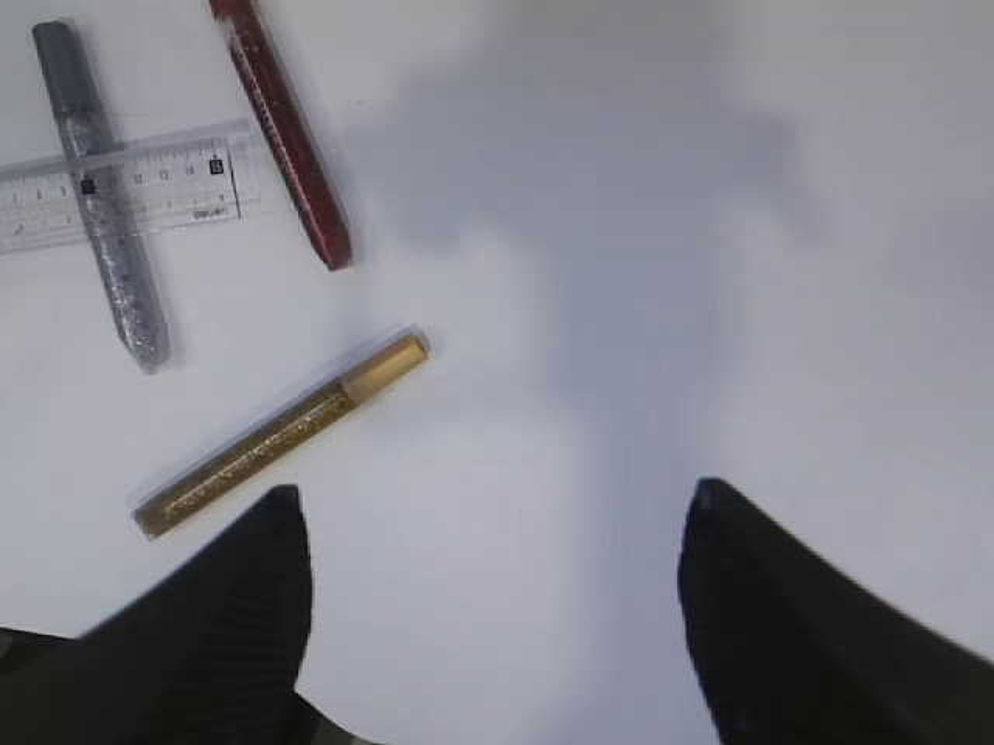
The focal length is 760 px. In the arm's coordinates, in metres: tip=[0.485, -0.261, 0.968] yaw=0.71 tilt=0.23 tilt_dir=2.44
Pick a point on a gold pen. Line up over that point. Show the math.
Gold pen: at (280, 433)
Where the gripper would land: (501, 320)
Error right in the picture ≈ -0.083 m
Error up in the picture ≈ -0.042 m
Picture right, in the arm's axes = (cos(yaw), sin(yaw)) = (cos(0.71), sin(0.71)) = (0.758, 0.652)
Picture up, in the arm's axes = (-sin(yaw), cos(yaw)) = (-0.652, 0.758)
Move = error right × picture right + error up × picture up = -0.083 × (0.758, 0.652) + (-0.042) × (-0.652, 0.758) = (-0.036, -0.086) m
Target = tip + move = (0.485, -0.261) + (-0.036, -0.086) = (0.449, -0.347) m
Length of the move = √((-0.036)² + (-0.086)²) = 0.093 m
Lined up before the move (within 0.02 m)? 0.093 ≥ 0.02, so no
